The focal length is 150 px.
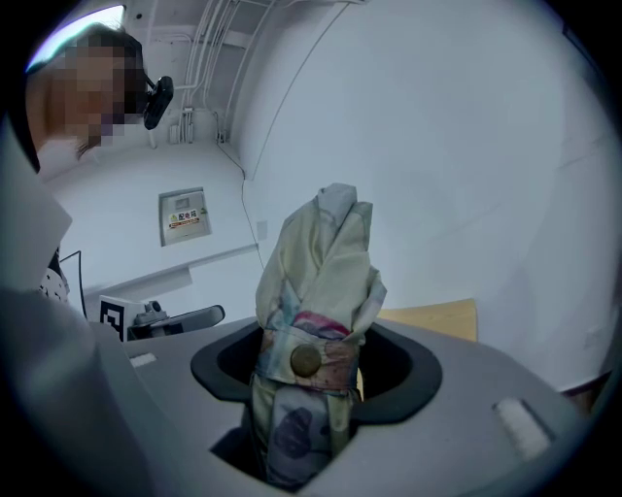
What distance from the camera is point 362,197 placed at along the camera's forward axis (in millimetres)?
547

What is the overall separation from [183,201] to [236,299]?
3.547 ft

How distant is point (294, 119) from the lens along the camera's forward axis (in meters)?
0.70

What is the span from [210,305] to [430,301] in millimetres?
1445

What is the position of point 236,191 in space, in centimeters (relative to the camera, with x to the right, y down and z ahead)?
(-80.9, -59.7, 142.0)

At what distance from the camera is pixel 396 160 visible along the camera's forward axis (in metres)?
0.41

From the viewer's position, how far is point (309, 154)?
2.302 feet

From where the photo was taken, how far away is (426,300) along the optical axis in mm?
434

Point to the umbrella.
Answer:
(321, 282)

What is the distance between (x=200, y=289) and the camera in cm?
103.0

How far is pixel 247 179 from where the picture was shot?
145.2 cm

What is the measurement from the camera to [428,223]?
388 millimetres

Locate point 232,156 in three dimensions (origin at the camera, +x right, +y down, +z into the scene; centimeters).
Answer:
(-98.1, -112.2, 151.7)

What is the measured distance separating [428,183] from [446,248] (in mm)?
205

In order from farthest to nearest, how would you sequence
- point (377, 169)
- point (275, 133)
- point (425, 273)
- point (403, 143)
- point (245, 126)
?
point (245, 126), point (275, 133), point (377, 169), point (425, 273), point (403, 143)

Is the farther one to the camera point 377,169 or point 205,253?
point 205,253

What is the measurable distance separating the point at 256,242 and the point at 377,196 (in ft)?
3.94

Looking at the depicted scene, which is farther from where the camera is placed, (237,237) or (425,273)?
(237,237)
